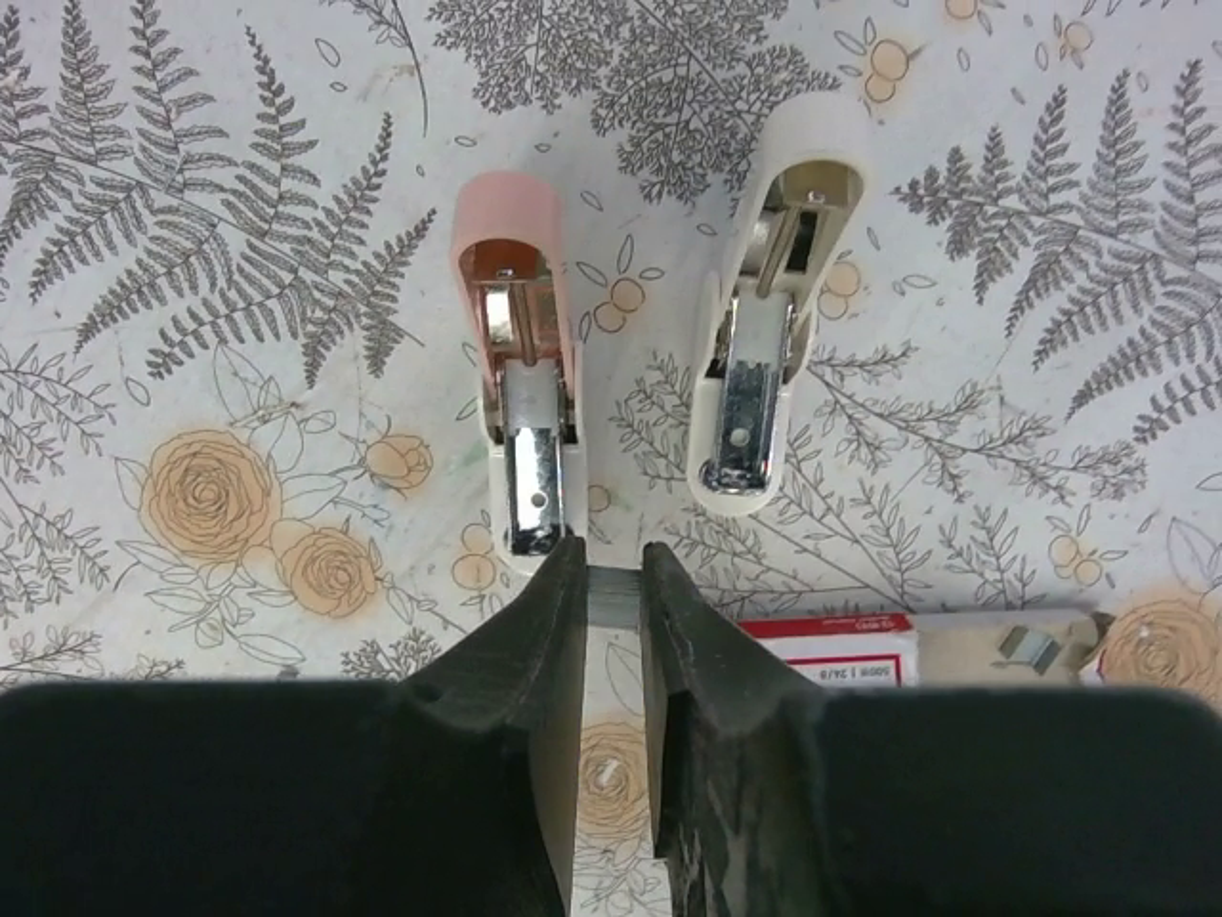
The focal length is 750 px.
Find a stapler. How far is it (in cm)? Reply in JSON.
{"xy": [799, 201], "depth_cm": 14.6}
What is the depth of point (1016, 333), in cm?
21.3
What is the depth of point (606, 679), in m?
0.225
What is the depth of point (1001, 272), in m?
0.211
